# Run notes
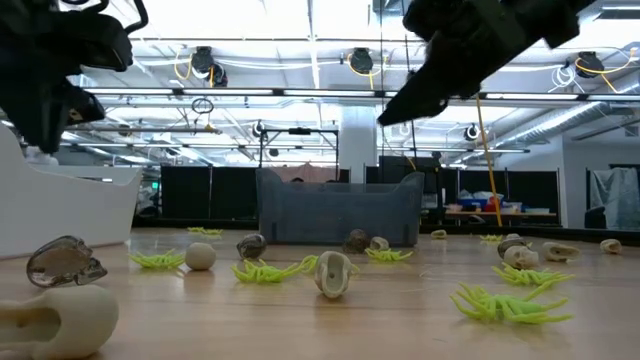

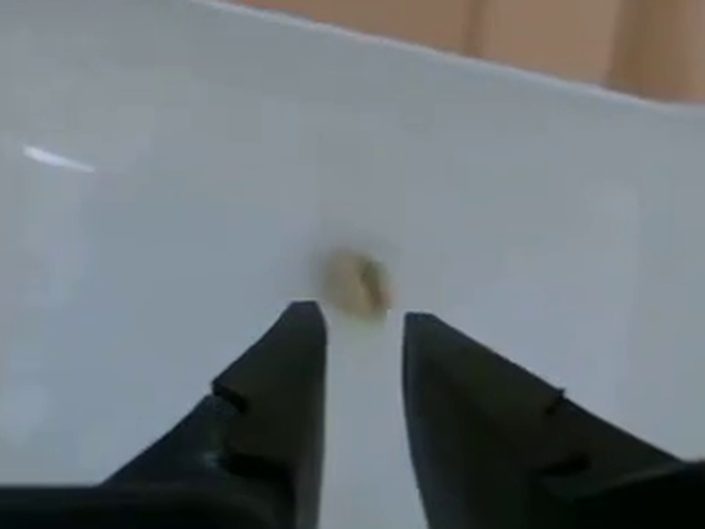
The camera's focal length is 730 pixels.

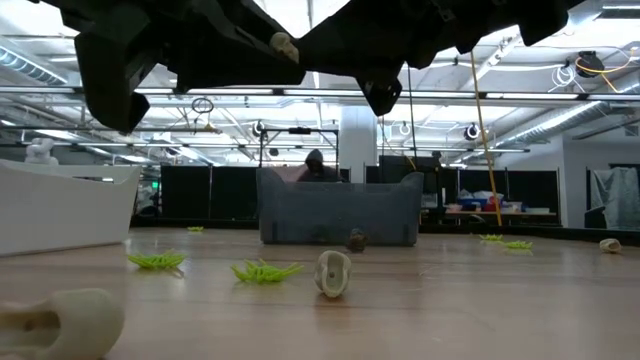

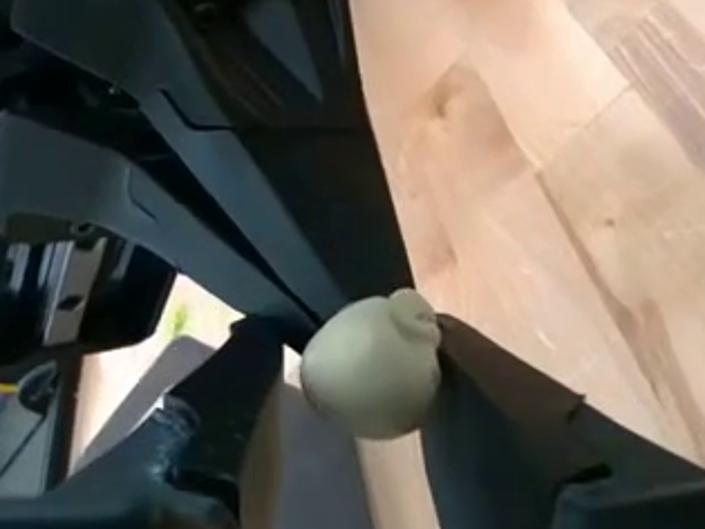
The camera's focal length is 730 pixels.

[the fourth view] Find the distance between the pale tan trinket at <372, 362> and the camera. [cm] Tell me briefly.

9.1 centimeters or so.

